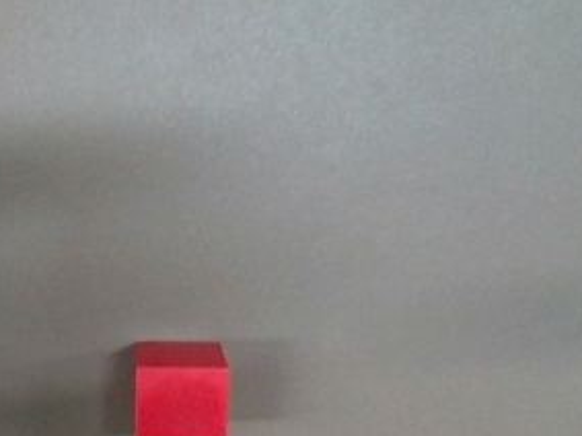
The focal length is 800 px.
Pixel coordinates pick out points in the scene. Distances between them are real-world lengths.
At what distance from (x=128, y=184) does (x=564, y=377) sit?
0.20 m

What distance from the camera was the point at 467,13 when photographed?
0.33 m

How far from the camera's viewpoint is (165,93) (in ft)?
1.01

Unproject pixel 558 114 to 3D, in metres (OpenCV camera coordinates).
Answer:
(0.103, -0.039, 0.337)

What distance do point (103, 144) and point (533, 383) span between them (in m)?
0.21

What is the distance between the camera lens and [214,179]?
315 mm

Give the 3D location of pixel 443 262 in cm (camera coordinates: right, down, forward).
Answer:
(6.1, 1.9, 33.6)

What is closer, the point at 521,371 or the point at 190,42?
the point at 190,42

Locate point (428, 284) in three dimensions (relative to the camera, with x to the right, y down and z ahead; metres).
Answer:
(0.056, 0.028, 0.336)

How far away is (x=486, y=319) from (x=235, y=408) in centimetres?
11.1

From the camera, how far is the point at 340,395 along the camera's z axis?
1.102ft

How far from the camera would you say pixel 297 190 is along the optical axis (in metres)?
0.32

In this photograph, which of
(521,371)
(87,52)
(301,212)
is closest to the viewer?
(87,52)

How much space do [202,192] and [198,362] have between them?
6.7 cm

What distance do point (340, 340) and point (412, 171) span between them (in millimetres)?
74

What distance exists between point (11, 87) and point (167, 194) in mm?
71

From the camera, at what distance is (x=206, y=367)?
0.29m

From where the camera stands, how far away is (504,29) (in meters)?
0.33

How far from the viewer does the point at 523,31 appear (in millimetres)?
330

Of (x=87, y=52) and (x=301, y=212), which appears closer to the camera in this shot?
(x=87, y=52)

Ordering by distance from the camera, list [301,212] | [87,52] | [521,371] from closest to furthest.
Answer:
[87,52] < [301,212] < [521,371]

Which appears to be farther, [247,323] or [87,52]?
[247,323]

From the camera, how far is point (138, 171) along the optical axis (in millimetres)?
309
